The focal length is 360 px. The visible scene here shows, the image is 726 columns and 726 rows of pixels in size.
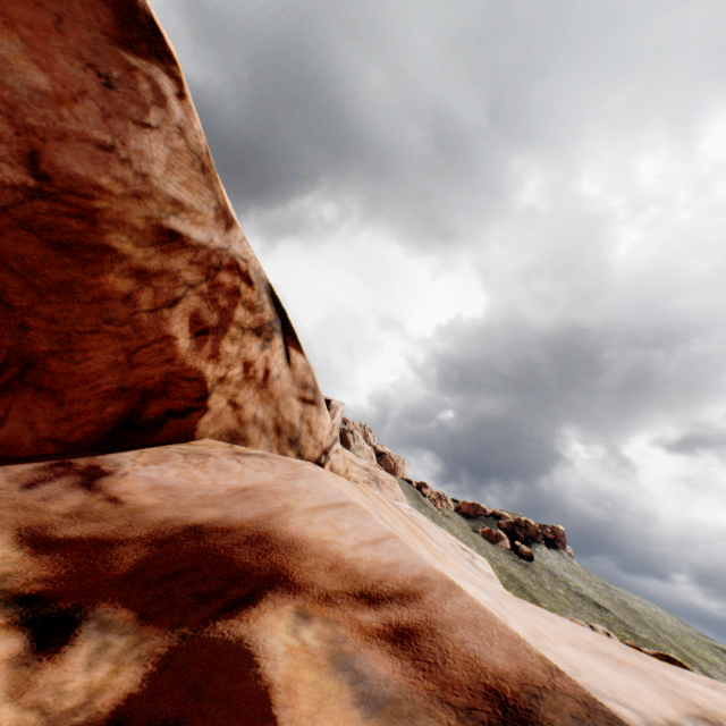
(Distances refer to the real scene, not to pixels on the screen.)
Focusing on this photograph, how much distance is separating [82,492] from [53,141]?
4.79 meters

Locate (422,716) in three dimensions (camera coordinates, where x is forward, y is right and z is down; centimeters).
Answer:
(168, 28, 164)

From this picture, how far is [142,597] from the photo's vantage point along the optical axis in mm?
2398

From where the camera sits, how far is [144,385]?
584 cm

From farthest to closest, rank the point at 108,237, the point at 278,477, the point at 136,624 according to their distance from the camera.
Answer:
the point at 108,237 > the point at 278,477 > the point at 136,624

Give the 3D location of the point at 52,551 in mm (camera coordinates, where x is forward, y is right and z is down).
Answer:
(2910, -2487, 1514)

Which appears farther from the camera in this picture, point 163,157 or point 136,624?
point 163,157

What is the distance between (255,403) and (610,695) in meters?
6.31

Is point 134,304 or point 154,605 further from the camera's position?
point 134,304

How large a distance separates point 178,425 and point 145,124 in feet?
16.6

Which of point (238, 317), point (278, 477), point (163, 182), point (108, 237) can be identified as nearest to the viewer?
point (278, 477)

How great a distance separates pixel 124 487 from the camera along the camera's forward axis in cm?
440

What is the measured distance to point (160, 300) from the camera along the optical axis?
591 cm

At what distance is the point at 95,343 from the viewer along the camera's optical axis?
546 cm

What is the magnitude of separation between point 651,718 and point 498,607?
4.34 ft

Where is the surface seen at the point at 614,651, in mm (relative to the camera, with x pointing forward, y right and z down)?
(3426, 2371, 2725)

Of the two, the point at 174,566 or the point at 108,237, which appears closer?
the point at 174,566

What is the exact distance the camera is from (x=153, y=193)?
587cm

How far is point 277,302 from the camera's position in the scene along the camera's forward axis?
8.01m

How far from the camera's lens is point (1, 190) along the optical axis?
4.54m

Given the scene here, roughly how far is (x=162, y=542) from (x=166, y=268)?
4.49m

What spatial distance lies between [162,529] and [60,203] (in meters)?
4.63

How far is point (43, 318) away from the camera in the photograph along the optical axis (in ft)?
16.5
